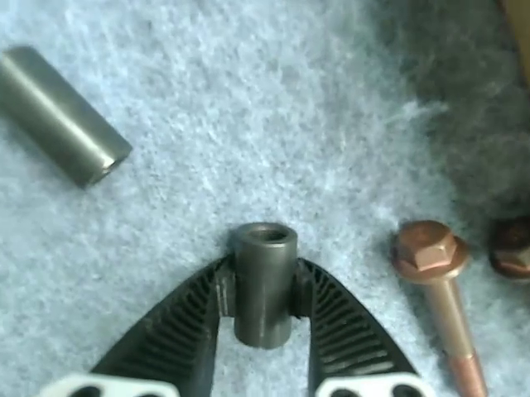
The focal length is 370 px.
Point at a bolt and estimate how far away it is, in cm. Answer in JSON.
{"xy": [510, 237], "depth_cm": 10.6}
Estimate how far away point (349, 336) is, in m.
0.087
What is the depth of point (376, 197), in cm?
10.6
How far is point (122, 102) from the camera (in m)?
0.097
